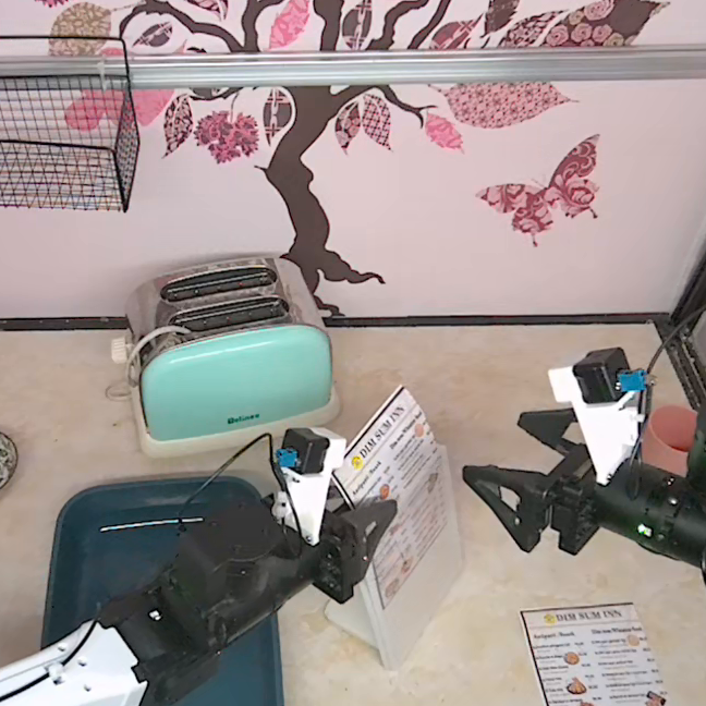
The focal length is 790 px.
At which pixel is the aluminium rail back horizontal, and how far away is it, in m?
(87, 58), 0.941 m
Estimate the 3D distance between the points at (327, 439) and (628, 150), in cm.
72.1
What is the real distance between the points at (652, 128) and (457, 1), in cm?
34.5
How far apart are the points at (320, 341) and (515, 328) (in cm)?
39.9
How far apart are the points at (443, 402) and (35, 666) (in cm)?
75.1
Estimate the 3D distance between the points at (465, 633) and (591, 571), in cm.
17.6
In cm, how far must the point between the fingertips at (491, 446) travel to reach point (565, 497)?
10.5
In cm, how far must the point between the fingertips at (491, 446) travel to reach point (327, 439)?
14.0
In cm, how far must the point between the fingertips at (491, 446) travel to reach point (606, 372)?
14.4
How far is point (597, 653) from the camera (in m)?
0.899
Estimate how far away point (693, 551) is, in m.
0.538
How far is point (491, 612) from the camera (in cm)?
93.0
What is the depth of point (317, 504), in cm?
64.9
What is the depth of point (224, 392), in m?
0.989
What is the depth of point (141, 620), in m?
0.586
